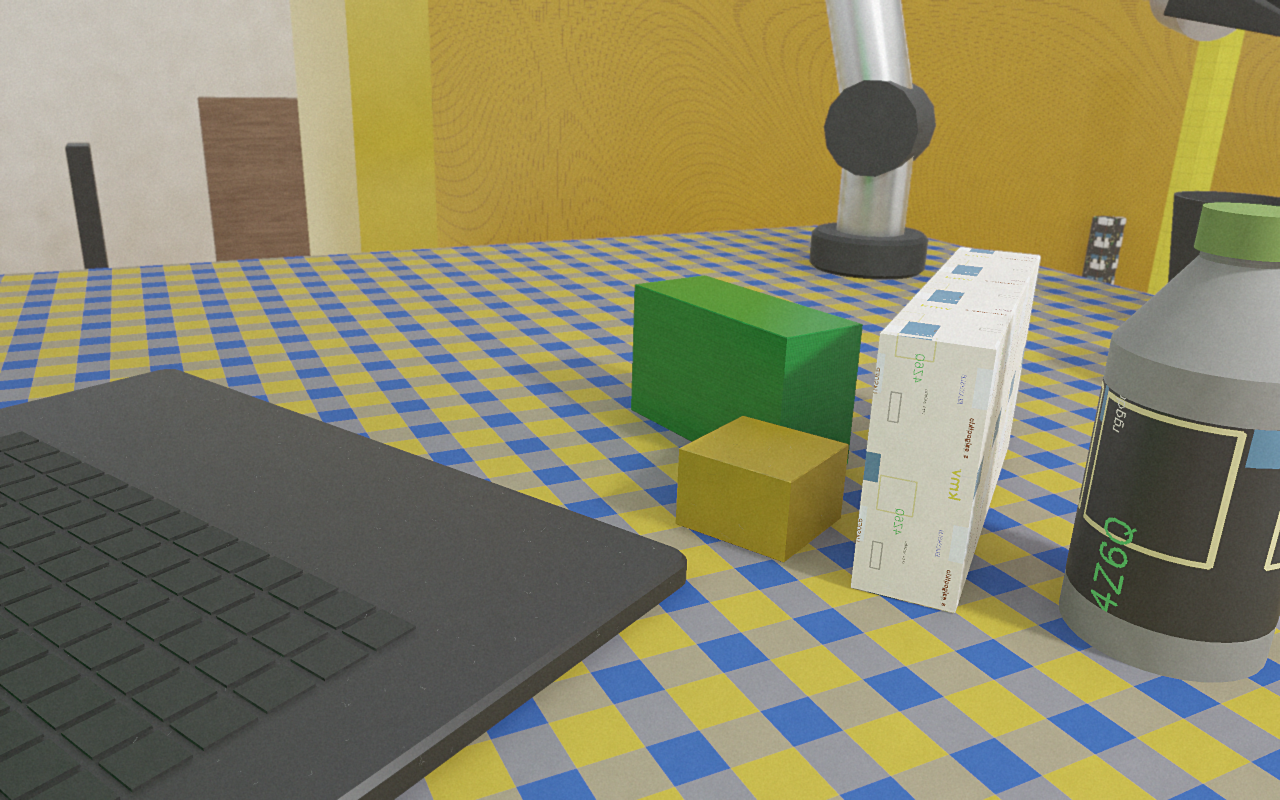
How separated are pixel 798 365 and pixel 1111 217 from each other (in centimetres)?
357.4

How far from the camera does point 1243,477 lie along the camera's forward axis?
0.963 ft

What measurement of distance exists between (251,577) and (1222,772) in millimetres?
307

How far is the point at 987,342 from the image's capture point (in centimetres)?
32.3

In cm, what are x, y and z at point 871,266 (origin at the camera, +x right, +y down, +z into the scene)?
(20.5, -11.8, 87.0)

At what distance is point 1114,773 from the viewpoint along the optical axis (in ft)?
0.903

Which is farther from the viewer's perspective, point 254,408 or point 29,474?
point 254,408

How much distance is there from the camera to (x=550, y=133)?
4597mm

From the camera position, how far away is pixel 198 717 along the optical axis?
266 mm

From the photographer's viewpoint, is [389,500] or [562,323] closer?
[389,500]

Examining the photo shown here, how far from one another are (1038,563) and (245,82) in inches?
166.62

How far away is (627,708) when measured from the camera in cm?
29.6

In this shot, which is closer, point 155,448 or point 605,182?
point 155,448

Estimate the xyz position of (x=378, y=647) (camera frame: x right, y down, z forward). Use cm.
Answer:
(-8.0, 7.6, 30.0)

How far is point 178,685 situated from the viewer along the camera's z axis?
0.917 ft

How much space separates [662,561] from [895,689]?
0.093m

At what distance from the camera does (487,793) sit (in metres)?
0.261
